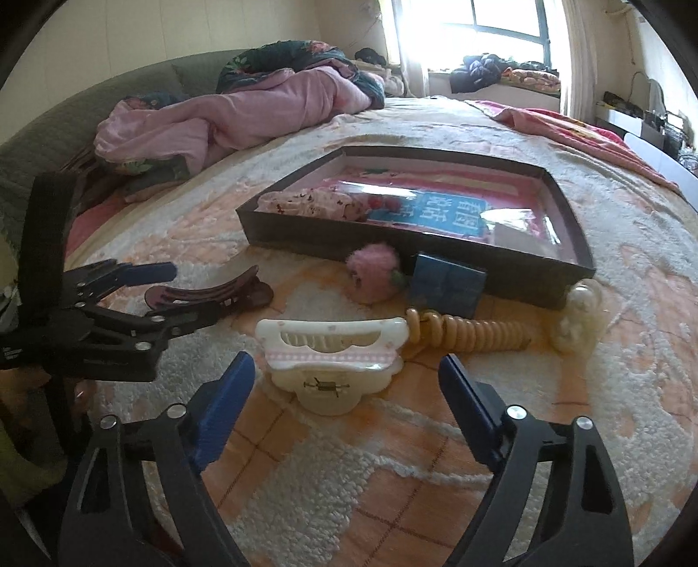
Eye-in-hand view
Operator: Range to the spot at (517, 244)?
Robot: 155 mm, roughly.
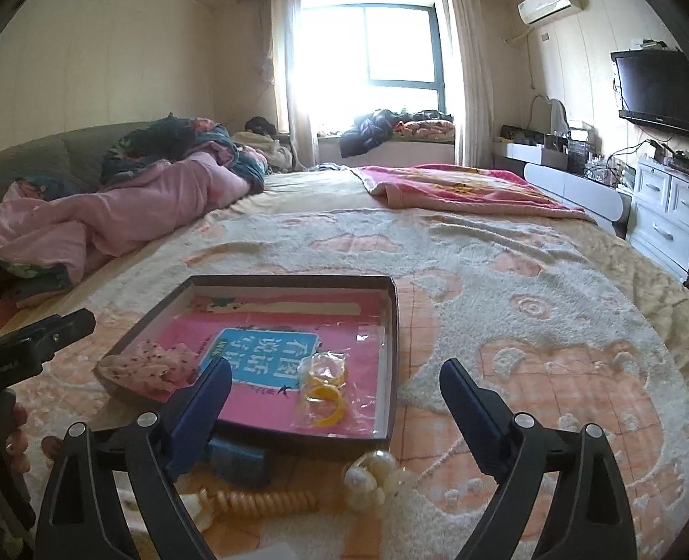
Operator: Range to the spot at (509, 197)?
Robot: 793 mm, roughly.
